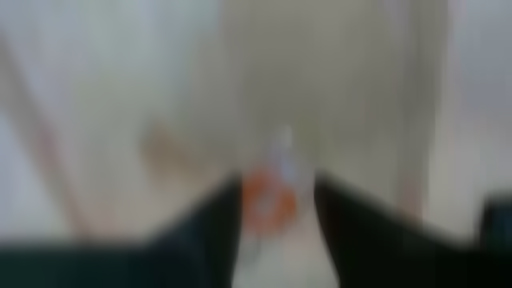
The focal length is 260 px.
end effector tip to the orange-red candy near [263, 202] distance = 0.019 meters
